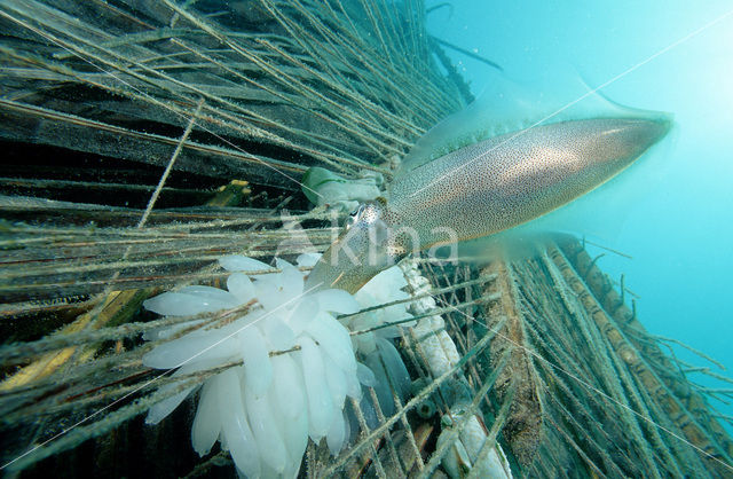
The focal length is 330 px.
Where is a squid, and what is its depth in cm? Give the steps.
Pixel: (485, 188)
Edges: (309, 274), (667, 116)
Span in the image = √((667 − 309)² + (274 − 116)²) = 391 px
Actual span ≈ 33.0 cm
Distance from the camera = focal length × actual span ÷ span in the image = 330 × 33.0 ÷ 391 = 27.9 cm
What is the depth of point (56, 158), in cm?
32.6
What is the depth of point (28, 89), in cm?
30.4
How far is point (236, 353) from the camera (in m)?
0.241
